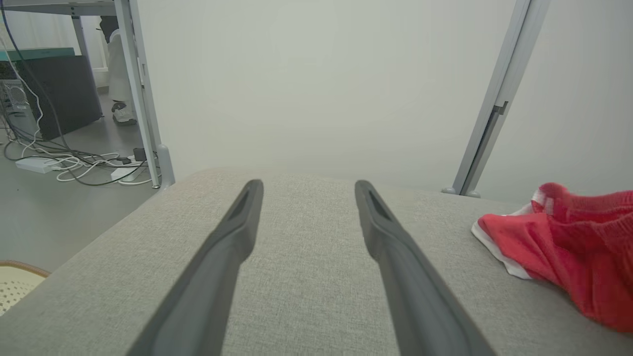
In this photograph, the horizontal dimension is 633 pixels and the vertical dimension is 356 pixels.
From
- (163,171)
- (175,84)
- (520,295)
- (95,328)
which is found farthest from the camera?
(163,171)

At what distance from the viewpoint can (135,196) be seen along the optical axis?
42.79 inches

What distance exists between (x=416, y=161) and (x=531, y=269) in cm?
49.5

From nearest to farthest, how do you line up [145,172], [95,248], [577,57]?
[95,248] < [577,57] < [145,172]

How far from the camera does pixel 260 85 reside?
71.2 centimetres

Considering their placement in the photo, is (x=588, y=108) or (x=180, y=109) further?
(x=180, y=109)

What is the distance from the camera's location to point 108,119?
1.921m

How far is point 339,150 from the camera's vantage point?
29.63 inches

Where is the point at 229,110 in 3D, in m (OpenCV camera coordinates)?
(-0.273, -0.194, 0.766)

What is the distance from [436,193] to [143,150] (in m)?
1.372

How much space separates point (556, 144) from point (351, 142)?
21.34 inches

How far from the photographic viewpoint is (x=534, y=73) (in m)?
0.569

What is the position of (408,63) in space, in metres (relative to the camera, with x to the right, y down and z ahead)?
(0.232, -0.276, 0.613)

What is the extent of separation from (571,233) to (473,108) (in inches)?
18.64

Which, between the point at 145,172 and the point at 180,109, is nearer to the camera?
the point at 180,109

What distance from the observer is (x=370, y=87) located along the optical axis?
65.5 cm

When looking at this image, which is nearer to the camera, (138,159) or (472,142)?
(472,142)

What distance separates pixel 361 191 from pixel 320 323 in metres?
0.168

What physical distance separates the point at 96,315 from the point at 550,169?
965 millimetres

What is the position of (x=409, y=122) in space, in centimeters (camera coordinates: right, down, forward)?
(25.8, -13.6, 67.5)

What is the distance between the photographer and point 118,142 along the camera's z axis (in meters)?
1.547

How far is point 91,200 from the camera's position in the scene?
1.042 m

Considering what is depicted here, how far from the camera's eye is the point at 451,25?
0.561m
